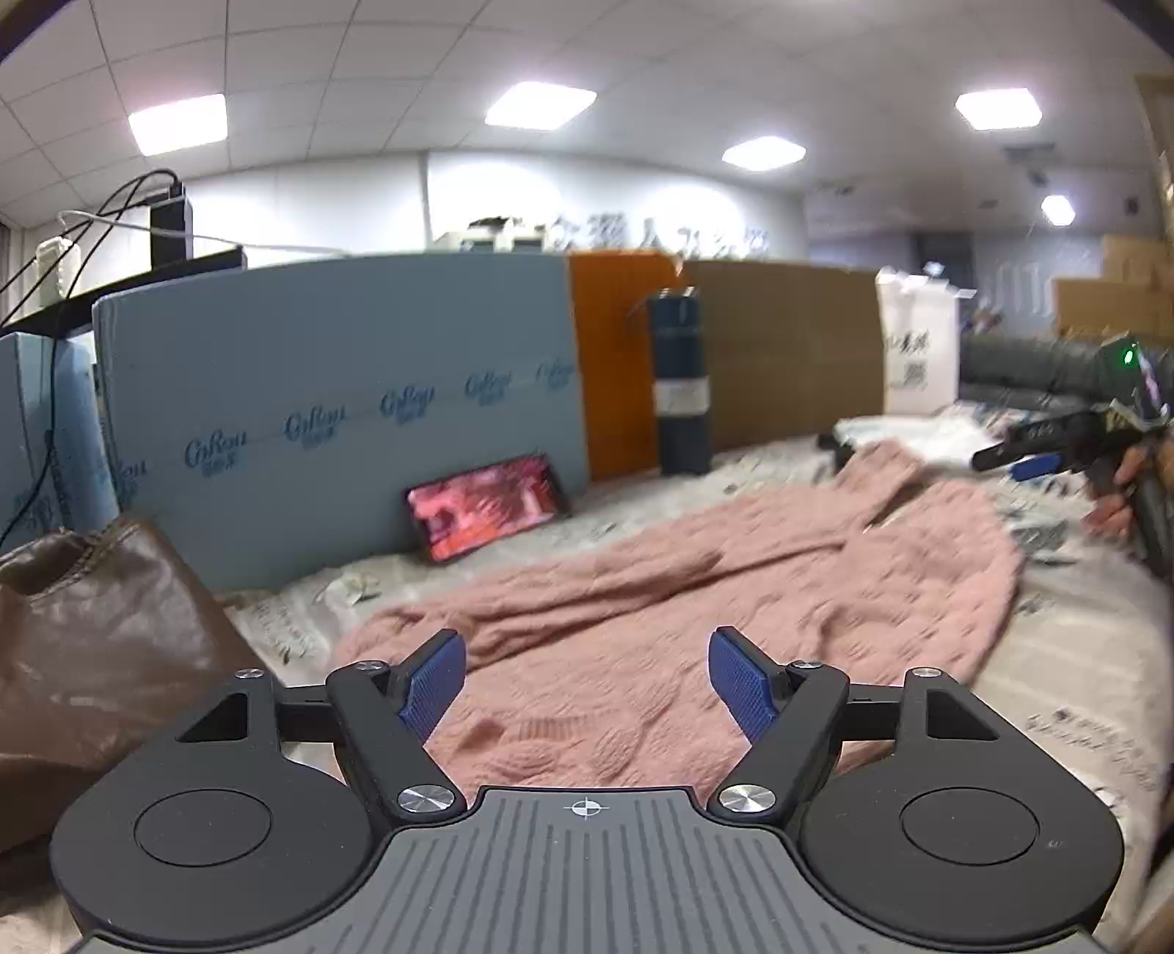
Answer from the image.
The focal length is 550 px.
The phone @ [467, 511] is approximately 7cm in width.
